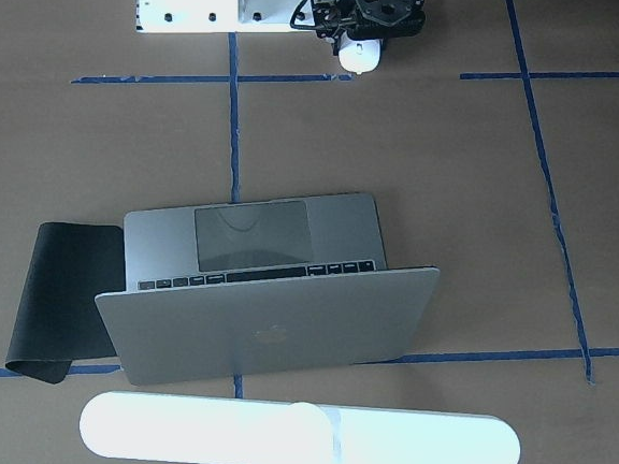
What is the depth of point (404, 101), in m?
1.00
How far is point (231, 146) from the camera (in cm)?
95.8
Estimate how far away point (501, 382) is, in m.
0.84
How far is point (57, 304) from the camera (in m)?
0.84
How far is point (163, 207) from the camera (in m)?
0.91
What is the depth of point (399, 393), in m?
0.83
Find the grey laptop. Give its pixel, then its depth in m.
(213, 293), 0.650 m
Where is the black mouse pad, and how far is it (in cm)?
(59, 322), 83.9 cm
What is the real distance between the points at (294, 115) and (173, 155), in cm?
16.8
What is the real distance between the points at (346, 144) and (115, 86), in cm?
31.5
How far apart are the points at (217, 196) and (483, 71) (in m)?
0.41
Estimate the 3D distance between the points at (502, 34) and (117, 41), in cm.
54.0
